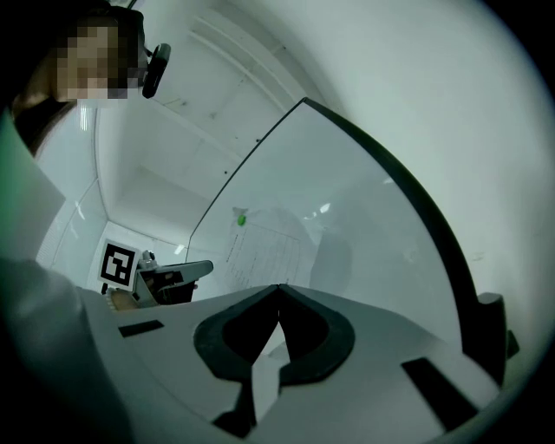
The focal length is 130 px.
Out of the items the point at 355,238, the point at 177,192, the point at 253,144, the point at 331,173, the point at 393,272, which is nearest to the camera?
the point at 393,272

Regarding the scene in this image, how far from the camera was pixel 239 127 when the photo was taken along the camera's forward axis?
187.1cm

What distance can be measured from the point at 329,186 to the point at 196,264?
0.25 m

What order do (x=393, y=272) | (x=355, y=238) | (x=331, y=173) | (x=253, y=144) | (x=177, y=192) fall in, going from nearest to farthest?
(x=393, y=272) → (x=355, y=238) → (x=331, y=173) → (x=253, y=144) → (x=177, y=192)

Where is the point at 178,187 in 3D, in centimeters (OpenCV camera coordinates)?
(-248.4, -81.3, 272.5)

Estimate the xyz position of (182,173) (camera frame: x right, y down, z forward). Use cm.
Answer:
(-206.4, -102.3, 235.3)

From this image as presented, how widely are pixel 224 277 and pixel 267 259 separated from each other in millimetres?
177

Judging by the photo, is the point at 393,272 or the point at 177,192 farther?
the point at 177,192

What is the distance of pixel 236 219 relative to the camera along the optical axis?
1.166ft

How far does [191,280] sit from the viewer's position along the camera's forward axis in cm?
18.6

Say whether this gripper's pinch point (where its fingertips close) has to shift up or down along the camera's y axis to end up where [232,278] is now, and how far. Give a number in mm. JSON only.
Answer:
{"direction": "down", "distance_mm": 77}

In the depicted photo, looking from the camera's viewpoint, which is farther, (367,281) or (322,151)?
(322,151)

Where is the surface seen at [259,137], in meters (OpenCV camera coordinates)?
(-0.337, -1.473, 2.080)

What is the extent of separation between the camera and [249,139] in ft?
6.82

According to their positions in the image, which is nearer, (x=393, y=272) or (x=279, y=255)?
(x=393, y=272)

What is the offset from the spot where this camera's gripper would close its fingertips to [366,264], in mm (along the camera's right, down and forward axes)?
(90, -12, 1)

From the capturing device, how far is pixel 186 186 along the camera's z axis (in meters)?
2.67

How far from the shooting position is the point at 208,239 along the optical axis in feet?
1.74

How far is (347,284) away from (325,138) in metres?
0.23

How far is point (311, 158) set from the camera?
0.716 ft

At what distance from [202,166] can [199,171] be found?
16.2 centimetres

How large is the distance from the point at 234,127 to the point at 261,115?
48.4 cm

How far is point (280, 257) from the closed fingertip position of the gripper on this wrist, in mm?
80

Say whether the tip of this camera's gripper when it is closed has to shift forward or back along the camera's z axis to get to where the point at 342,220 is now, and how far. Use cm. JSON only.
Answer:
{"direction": "forward", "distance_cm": 3.4}

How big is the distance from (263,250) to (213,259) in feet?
0.89

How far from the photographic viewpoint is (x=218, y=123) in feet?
5.74

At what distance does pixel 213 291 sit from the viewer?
0.33 m
